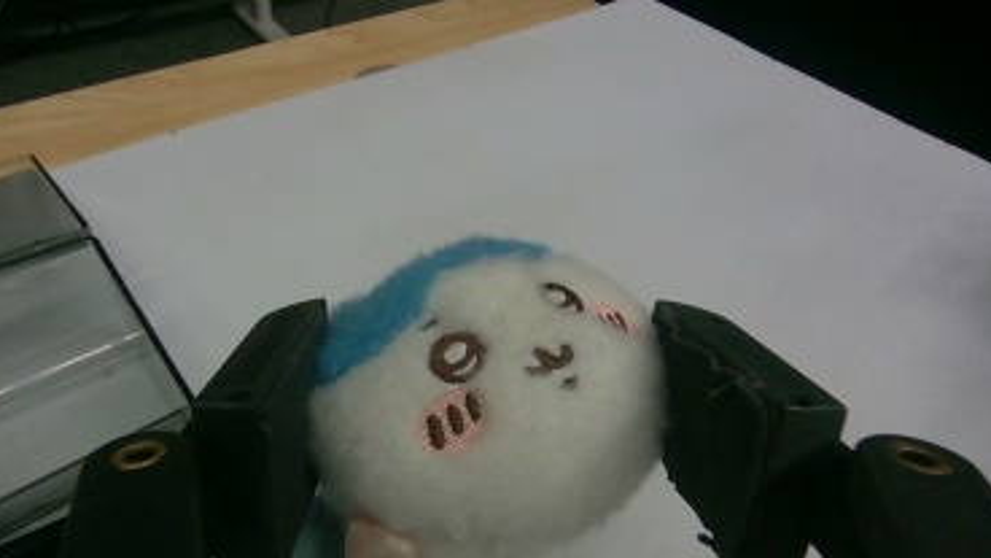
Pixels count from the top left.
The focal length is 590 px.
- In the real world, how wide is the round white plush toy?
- 5.0 centimetres
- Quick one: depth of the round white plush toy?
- 7.1 centimetres
